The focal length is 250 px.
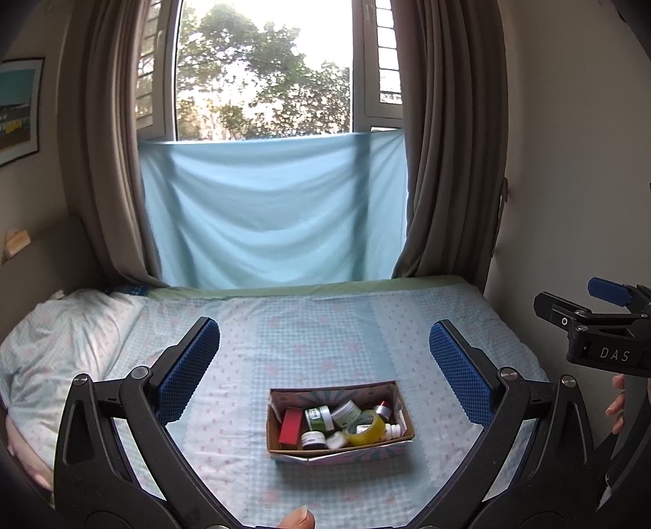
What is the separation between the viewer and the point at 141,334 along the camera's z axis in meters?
0.749

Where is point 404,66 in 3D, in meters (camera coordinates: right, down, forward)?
(0.311, -0.722, 0.763)

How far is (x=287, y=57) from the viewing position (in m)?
0.879

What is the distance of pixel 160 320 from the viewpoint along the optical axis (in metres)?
0.831

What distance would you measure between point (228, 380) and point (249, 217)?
741 millimetres

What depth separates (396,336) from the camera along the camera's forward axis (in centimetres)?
79.9

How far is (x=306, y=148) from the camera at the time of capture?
1032 millimetres

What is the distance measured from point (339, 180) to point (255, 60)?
0.710 metres

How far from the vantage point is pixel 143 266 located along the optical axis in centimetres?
93.5

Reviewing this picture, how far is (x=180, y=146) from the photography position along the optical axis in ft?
3.124

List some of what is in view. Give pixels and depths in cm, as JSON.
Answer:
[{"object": "checked bedsheet", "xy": [309, 326], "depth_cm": 85.6}]

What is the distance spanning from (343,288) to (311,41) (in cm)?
113.3

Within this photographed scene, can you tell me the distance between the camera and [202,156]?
98.9cm

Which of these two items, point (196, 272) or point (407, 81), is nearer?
point (407, 81)

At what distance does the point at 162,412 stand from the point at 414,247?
43.60 inches

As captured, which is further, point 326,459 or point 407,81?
point 407,81

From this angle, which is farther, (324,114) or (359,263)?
(359,263)

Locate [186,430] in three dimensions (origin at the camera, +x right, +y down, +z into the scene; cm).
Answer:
(-37.0, 48.4, 46.1)
